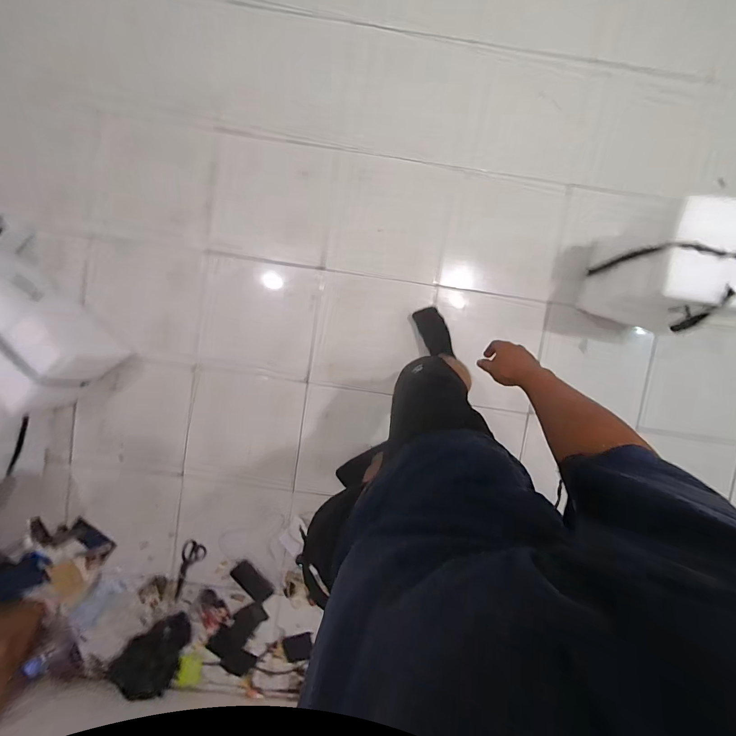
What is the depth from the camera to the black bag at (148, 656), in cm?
128.3
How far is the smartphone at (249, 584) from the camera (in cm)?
129.5
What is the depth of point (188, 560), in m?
1.298
